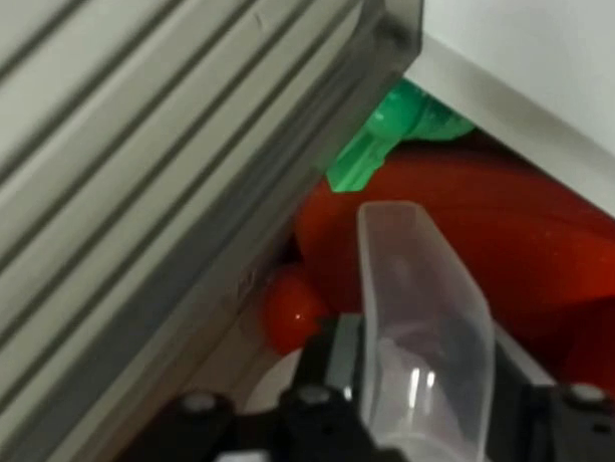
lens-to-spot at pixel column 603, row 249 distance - 9.6in
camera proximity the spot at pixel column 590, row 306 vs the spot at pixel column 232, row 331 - The spot at pixel column 590, row 306
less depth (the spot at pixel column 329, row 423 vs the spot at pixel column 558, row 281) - The spot at pixel column 329, row 423
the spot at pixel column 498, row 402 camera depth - 6.0in
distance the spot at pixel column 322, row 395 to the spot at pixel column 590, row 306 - 6.4in
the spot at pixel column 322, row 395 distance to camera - 4.9in
